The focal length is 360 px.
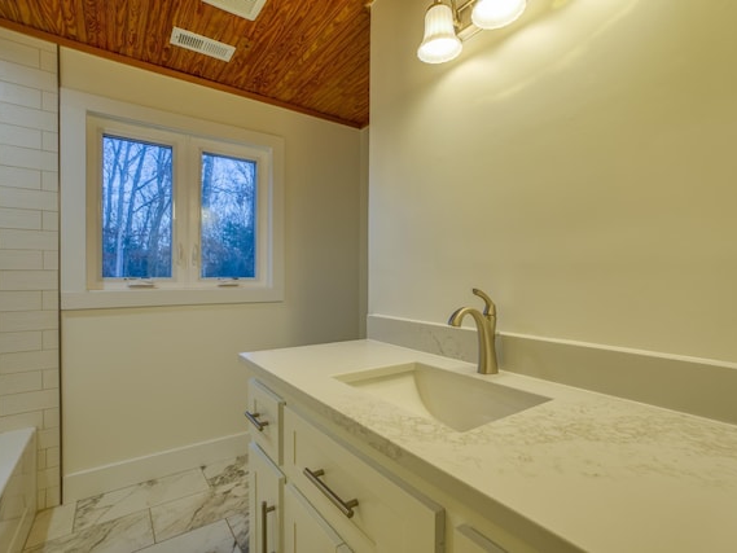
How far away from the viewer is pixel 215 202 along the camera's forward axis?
2147 millimetres

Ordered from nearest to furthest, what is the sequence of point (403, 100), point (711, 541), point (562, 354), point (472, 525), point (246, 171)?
1. point (711, 541)
2. point (472, 525)
3. point (562, 354)
4. point (403, 100)
5. point (246, 171)

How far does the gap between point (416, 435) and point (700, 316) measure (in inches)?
23.7

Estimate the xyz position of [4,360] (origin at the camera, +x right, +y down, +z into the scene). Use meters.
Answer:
(-1.63, 0.38, 1.55)

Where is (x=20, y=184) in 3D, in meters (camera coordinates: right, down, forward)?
(-1.57, -0.42, 1.56)

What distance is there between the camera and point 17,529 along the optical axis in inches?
52.8

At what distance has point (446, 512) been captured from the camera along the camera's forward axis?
500 millimetres

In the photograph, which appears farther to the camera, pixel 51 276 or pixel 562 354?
pixel 51 276

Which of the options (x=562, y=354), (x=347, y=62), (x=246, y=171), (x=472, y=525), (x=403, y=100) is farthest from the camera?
(x=246, y=171)

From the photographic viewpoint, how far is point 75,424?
1.70m

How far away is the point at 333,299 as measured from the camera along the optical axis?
255cm

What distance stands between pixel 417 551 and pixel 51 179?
2.09m

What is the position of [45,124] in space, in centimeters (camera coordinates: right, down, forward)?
(-150, -71, 161)

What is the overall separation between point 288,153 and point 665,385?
7.24 feet

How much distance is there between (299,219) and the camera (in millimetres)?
2384

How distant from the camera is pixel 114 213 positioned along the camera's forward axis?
73.0 inches

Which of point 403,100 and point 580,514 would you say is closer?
point 580,514

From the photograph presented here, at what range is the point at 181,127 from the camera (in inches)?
77.1

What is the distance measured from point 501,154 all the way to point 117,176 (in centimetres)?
193

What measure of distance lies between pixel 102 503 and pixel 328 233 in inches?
74.9

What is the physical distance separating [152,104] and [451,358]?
200 centimetres

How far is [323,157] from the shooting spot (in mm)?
2483

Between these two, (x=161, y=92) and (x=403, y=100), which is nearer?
(x=403, y=100)
